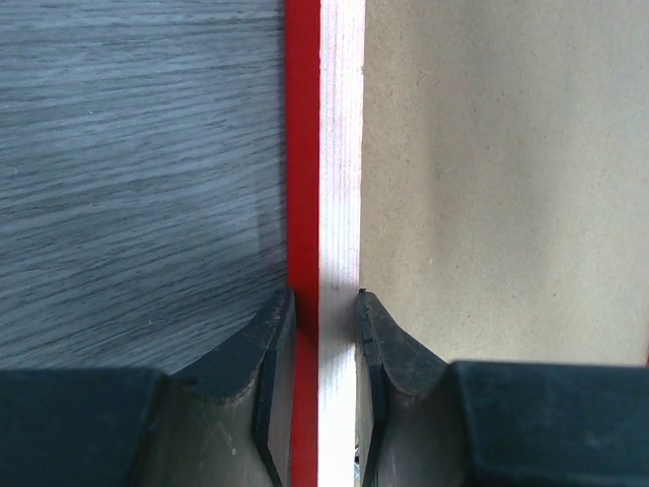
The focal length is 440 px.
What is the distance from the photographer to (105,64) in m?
0.108

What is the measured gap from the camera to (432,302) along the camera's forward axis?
0.181m

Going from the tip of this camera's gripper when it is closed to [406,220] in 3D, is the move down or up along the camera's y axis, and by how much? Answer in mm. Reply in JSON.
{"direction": "up", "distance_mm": 27}

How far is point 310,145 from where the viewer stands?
13.0cm

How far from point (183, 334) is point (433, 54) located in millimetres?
129

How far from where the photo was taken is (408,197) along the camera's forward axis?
163 millimetres

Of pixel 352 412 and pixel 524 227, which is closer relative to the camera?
pixel 352 412

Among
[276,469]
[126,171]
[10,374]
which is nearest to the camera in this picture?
[10,374]

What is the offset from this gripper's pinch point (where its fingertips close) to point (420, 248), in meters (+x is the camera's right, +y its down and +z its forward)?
(0.038, -0.017, 0.022)

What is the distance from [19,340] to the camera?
109 mm

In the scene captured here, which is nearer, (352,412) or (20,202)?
(20,202)

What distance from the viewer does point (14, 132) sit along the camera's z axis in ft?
0.330

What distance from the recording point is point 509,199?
19.9cm

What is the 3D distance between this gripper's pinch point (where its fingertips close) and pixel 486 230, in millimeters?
88

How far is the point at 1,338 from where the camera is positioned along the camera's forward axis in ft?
0.349

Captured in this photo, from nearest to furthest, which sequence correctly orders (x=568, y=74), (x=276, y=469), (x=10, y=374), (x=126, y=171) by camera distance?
(x=10, y=374)
(x=276, y=469)
(x=126, y=171)
(x=568, y=74)

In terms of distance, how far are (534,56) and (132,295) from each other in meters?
0.188

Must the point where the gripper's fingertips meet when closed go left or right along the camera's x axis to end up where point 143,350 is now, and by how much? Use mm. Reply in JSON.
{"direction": "left", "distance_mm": 51}

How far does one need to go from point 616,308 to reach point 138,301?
0.294 metres

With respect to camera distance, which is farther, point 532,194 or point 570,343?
point 570,343

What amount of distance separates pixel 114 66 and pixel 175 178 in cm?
3.1

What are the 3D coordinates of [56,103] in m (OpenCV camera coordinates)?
(-0.064, -0.033, 0.104)

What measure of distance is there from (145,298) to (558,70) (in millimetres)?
202

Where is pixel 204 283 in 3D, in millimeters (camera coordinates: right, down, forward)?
(-36, 12, 133)

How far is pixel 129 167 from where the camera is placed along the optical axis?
0.379ft

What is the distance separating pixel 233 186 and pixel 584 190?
199 millimetres

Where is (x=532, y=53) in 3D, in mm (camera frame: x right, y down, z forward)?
(91, -83, 189)
